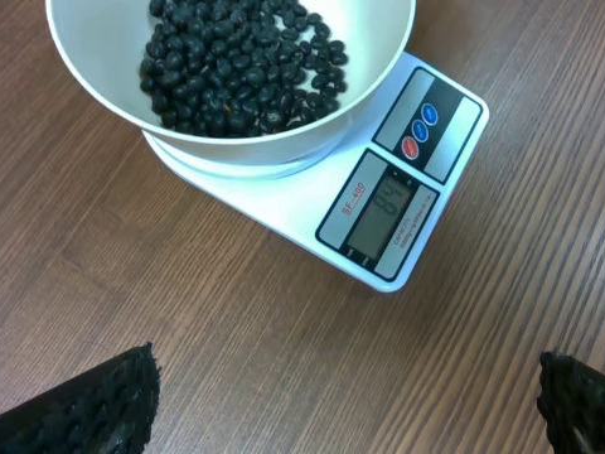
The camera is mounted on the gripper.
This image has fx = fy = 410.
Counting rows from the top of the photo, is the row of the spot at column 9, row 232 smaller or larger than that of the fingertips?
Smaller

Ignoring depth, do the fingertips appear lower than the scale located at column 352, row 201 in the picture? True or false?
True

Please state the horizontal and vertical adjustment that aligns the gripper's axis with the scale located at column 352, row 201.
0.3 centimetres to the left / 2.4 centimetres down

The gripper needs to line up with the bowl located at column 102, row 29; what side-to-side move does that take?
12.9 centimetres to the left

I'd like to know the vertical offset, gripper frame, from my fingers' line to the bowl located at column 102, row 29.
7.2 centimetres up

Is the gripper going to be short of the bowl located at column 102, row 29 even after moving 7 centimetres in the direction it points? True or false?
True

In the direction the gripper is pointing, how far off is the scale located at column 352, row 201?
16.4 centimetres

